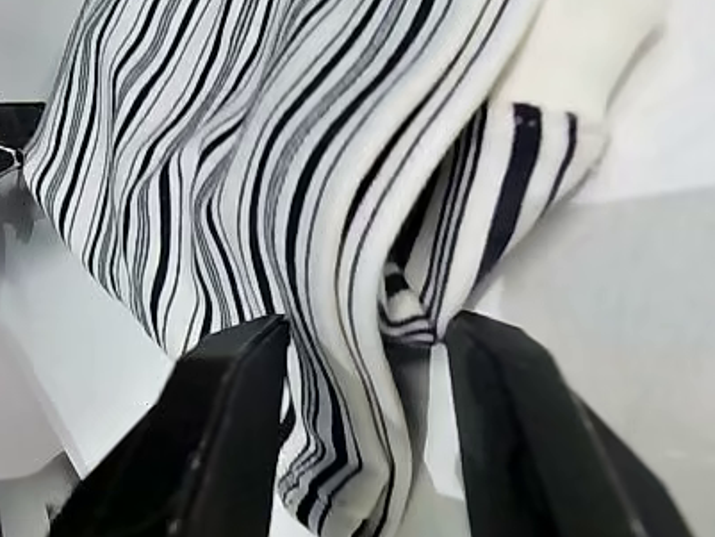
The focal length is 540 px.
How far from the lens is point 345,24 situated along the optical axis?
119 mm

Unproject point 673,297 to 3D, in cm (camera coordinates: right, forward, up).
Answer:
(4.8, 8.2, -0.4)

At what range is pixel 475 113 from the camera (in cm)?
9.0

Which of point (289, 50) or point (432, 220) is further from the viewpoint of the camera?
point (289, 50)

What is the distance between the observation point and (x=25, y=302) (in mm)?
298

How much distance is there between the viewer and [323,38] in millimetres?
123

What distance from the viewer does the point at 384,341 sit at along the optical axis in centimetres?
10.0

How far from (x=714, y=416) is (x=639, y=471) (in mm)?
26

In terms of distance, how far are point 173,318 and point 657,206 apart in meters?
0.129

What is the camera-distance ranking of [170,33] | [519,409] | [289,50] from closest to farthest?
[519,409], [289,50], [170,33]

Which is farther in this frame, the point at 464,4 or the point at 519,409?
the point at 464,4

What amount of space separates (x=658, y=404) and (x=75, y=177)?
228mm

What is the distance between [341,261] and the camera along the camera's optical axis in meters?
0.093

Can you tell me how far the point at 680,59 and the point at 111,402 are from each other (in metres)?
0.200

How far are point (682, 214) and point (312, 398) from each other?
0.071 m

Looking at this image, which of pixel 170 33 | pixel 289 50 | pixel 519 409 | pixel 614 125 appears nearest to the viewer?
pixel 519 409

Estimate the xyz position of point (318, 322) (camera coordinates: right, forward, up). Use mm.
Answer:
(-7, 95, -10)

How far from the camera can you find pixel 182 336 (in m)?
0.157

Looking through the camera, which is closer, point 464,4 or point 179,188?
point 464,4

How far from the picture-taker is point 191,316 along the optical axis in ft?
0.515

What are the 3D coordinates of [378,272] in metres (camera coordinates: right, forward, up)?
(0.004, 0.092, -0.001)

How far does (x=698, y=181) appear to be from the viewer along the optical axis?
82 mm
